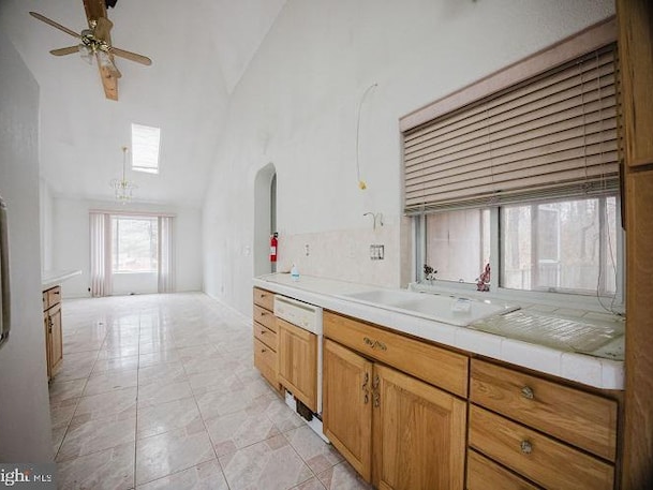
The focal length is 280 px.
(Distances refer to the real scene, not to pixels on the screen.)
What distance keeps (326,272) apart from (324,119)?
1.41 metres

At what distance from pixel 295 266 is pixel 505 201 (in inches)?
76.9

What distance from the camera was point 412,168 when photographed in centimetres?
184

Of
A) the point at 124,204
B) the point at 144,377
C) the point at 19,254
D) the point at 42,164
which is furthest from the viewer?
the point at 124,204

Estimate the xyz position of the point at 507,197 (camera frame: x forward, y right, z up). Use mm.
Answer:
(1395, 883, 230)

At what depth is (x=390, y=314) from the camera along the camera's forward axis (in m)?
1.20

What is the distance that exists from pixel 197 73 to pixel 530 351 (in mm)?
5688

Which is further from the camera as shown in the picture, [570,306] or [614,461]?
[570,306]

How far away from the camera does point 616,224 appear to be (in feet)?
3.81

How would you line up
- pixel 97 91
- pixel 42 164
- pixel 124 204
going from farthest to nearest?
pixel 124 204
pixel 42 164
pixel 97 91

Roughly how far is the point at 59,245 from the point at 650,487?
8984 millimetres

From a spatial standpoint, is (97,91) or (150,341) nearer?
(150,341)

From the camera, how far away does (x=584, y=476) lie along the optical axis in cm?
72

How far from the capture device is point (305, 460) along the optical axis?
1579mm

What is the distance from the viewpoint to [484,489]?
0.91 m

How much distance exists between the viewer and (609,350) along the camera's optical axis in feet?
2.54

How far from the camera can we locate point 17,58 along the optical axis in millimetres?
1071

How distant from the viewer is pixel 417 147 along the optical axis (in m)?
1.80

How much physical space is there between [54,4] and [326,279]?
4660 millimetres

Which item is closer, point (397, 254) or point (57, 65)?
point (397, 254)

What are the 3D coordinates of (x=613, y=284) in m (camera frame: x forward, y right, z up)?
(1.17, 1.16, -0.16)

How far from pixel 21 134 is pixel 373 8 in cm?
219

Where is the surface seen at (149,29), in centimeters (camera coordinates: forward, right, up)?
(387, -246, 300)
